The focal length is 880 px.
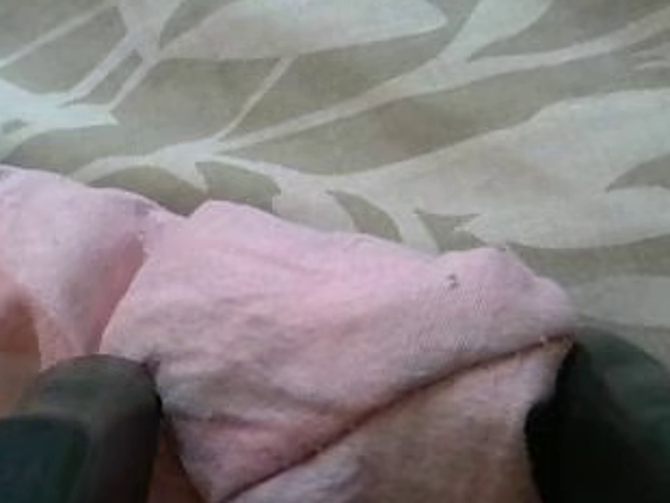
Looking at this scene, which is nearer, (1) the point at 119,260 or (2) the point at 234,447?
(2) the point at 234,447

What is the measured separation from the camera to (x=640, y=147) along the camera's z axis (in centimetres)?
11.4

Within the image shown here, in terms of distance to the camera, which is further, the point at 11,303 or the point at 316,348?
the point at 11,303

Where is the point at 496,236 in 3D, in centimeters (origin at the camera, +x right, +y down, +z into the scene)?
(2.1, -0.2, 11.6)

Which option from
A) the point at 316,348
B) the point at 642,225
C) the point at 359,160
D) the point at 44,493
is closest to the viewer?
the point at 44,493

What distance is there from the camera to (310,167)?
0.132 metres

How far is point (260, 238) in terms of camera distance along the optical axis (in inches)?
4.27

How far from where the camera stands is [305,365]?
8.8cm

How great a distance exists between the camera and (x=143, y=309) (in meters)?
0.103

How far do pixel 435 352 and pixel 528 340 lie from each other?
0.035 feet

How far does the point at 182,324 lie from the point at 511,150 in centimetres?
5.3

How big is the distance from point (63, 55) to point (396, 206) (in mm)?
77

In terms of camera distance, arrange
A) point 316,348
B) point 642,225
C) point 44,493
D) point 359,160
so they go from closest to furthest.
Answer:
point 44,493
point 316,348
point 642,225
point 359,160

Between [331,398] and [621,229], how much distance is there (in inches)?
1.87

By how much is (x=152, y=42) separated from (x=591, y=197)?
0.083 metres

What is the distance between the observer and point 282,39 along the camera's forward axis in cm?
14.5

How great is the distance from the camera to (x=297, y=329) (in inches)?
3.56

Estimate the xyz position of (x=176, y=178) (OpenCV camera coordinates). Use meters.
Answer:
(-0.025, -0.011, 0.138)

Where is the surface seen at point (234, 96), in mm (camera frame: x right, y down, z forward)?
(-17, -25, 145)

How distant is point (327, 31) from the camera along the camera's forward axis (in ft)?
0.465

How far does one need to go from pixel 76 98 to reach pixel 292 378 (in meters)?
0.091

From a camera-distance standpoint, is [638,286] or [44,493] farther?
[638,286]

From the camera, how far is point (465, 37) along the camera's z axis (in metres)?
0.131
